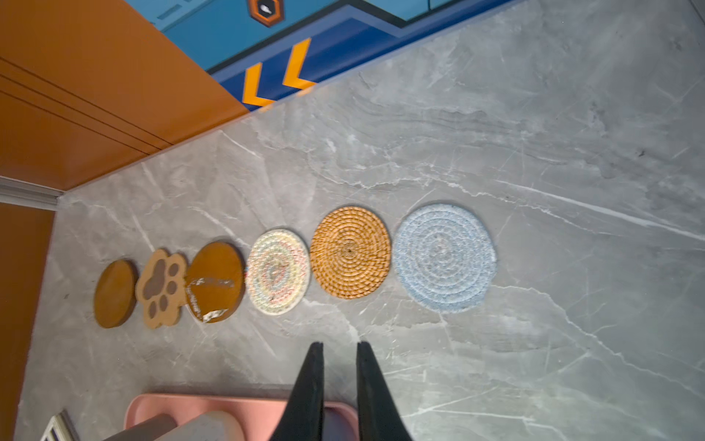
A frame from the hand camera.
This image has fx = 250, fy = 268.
> Which is the more faraway one, pixel x=411, y=77 or pixel x=95, y=412?
Pixel x=95, y=412.
> Please verify whether the lens is less than 500 millimetres from pixel x=529, y=388.
Yes.
> Please determine how far apart pixel x=238, y=229 and pixel x=181, y=338 are. In mm, please. No need to be exact.
About 179 millimetres.
> For pixel x=299, y=421 and pixel x=291, y=304, which is farther from the camera?
Pixel x=291, y=304.
> What's the distance to pixel x=238, y=229 from the camera position, in mm? No need to be exact.
About 382 millimetres.
> Need depth of pixel x=181, y=338 from the camera. In mm, please. No need to be exact.
About 379 millimetres.
